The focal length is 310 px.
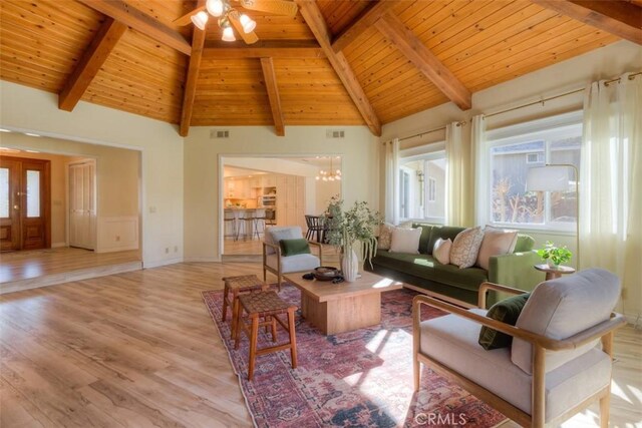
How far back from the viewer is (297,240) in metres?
4.67

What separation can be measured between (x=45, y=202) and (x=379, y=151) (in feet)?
26.8

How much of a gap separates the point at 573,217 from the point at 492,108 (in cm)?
182

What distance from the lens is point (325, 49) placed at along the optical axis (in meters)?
4.68

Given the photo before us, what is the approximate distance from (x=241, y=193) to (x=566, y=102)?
37.4 ft

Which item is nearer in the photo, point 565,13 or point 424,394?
point 424,394

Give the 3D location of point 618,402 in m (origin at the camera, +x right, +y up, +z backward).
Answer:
(1.88, -1.19, -1.92)

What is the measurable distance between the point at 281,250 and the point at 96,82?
155 inches

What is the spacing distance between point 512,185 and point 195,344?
4527 millimetres

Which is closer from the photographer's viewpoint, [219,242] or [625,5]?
[625,5]

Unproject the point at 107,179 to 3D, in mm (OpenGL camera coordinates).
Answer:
(-4986, 798, -7141)

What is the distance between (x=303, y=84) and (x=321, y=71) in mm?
432

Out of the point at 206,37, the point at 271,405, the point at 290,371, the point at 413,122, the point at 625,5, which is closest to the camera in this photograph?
the point at 271,405

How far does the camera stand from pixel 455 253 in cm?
370

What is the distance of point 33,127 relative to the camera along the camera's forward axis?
4.46 meters

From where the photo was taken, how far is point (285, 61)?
17.2 ft

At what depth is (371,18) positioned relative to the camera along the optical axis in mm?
3896

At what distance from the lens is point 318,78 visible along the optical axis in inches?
217

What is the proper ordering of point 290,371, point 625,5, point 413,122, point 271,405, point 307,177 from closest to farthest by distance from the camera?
point 271,405, point 290,371, point 625,5, point 413,122, point 307,177

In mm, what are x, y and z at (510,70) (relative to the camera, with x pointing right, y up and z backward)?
(2524, 1915, -4074)

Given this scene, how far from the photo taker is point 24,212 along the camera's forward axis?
718 centimetres

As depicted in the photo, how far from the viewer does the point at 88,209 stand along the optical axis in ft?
23.9

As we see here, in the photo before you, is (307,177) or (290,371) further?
(307,177)
